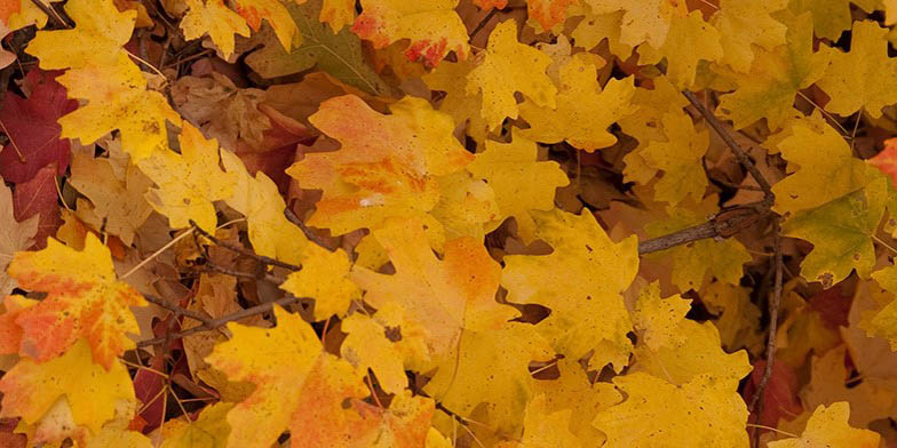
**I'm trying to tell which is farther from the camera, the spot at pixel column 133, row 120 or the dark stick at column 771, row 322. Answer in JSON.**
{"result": "dark stick at column 771, row 322"}

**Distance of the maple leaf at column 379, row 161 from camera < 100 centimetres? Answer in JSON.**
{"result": true}

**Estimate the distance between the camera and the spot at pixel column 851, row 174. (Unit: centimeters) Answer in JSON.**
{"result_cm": 64.9}

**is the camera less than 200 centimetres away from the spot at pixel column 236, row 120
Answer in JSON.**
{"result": true}

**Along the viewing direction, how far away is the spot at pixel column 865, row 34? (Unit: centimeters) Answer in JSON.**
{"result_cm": 66.0}

